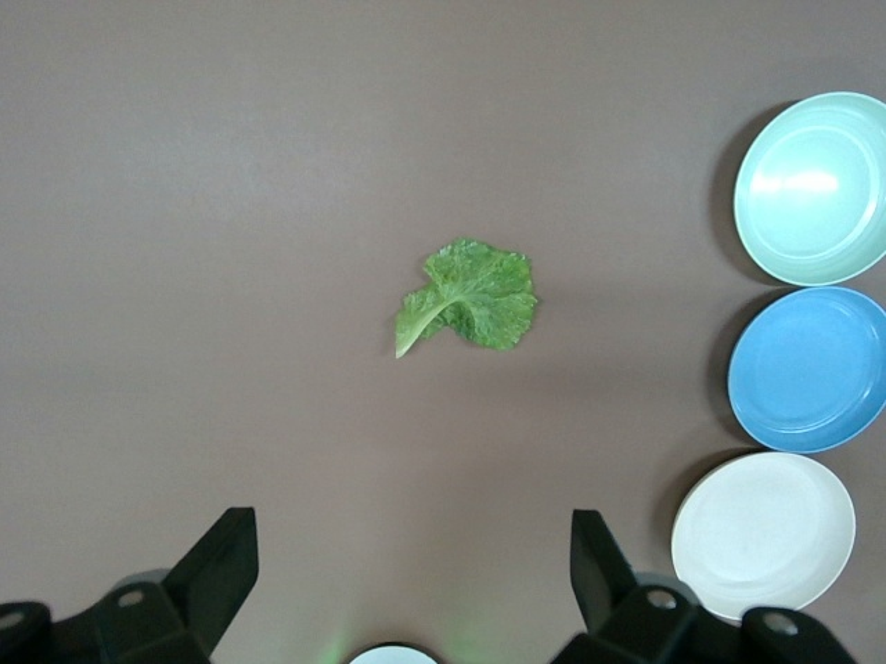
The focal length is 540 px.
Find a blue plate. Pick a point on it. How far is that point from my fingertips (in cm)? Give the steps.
Where the fingertips would meet: pixel (413, 540), depth ~ 16.4 cm
Blue plate: pixel (807, 376), depth ~ 62.7 cm
Ahead = object depth - fingertip depth = 62.7 - 16.4 = 46.3 cm
Right of the fingertips ~ 43.5 cm
Down from the fingertips ~ -1.6 cm
Distance = sqrt(ahead**2 + right**2 + down**2) = sqrt(46.3**2 + 43.5**2 + (-1.6)**2) = 63.5 cm
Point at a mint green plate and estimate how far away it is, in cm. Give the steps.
Location: (810, 186)
Opposite edges: (809, 98), (809, 285)
Span in the image = 285 - 98 = 187 px
True span ~ 19.5 cm
Depth = focal length * true span / span in the image = 540 * 19.5 / 187 = 56.3 cm
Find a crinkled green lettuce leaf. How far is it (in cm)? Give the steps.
Location: (478, 293)
Opposite edges: (403, 300), (531, 290)
Span in the image = sqrt((531 - 403)**2 + (300 - 290)**2) = 128 px
True span ~ 14.2 cm
Depth = focal length * true span / span in the image = 540 * 14.2 / 128 = 59.9 cm
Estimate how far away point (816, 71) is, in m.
0.562
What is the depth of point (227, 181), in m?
0.567
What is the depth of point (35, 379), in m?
0.605
